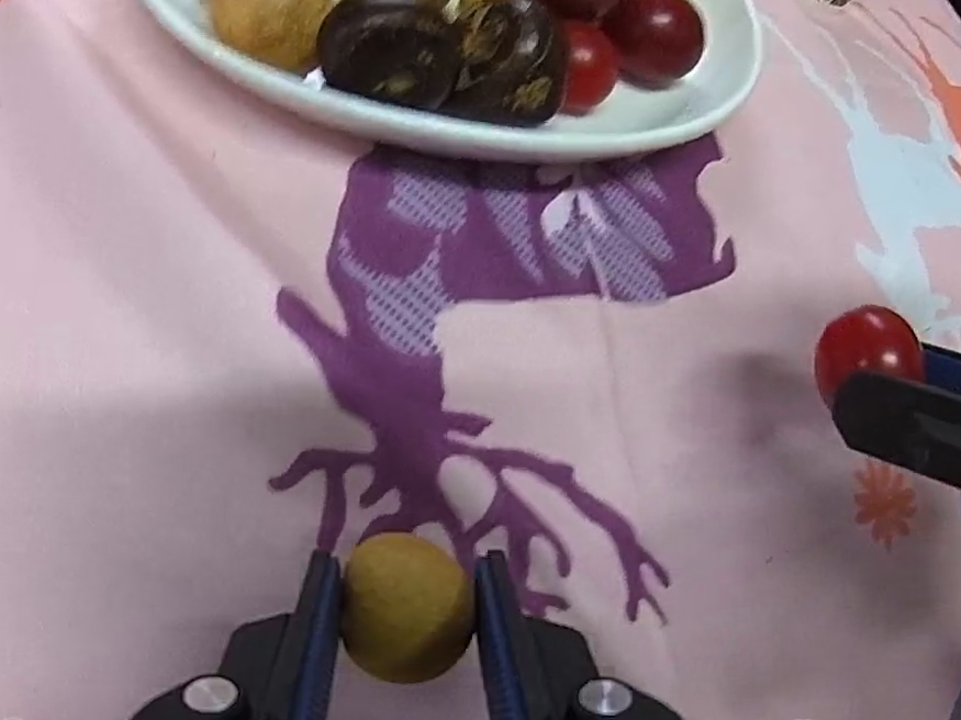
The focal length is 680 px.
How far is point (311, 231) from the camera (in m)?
0.192
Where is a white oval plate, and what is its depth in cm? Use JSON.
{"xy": [730, 20], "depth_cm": 23.1}
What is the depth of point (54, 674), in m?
0.139
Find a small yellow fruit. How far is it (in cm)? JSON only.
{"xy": [406, 594], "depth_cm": 11.3}
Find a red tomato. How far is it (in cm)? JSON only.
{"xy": [864, 341], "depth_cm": 12.6}
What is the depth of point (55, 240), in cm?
17.5
